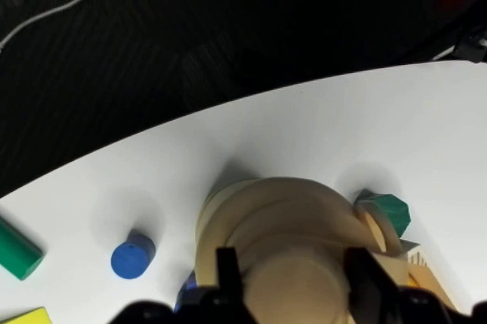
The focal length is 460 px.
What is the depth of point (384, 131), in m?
0.416
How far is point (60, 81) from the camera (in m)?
1.166
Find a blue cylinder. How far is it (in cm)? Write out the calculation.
Location: (132, 257)
Opposite edges: (120, 245), (147, 268)
Size in the image = √((147 - 120)² + (268 - 245)²) = 35 px
Physical size ≈ 2.8 cm
Distance from the camera = focal length × physical size / size in the image = 460 × 2.8 / 35 = 36.8 cm
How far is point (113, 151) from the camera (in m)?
0.415
